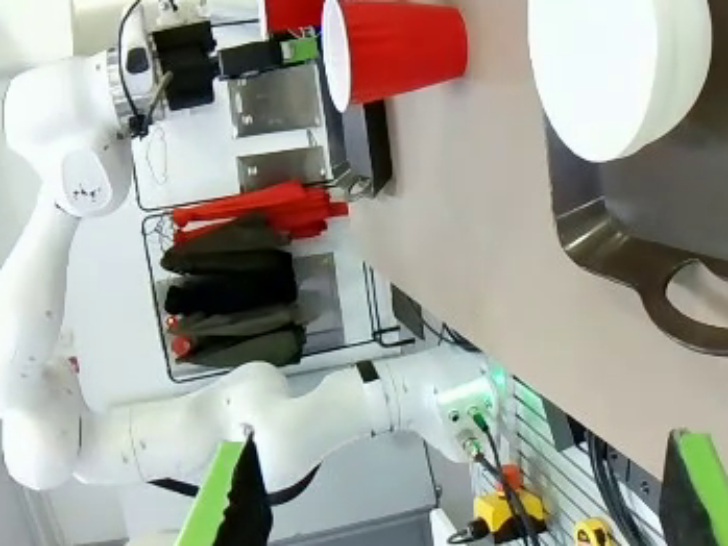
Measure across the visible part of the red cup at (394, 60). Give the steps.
Physical span ≈ 7.5 cm
Endpoints: (394, 3), (394, 94)
Span in the image = 94 - 3 = 91 px
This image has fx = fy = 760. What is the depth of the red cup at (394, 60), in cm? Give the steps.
Depth = focal length × physical span / span in the image = 760 × 7.5 / 91 = 62.6 cm
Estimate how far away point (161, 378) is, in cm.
419.8
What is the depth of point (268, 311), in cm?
442.4
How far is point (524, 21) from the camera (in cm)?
50.8
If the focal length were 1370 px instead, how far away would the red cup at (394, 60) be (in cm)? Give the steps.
Depth = focal length × physical span / span in the image = 1370 × 7.5 / 91 = 112.9 cm
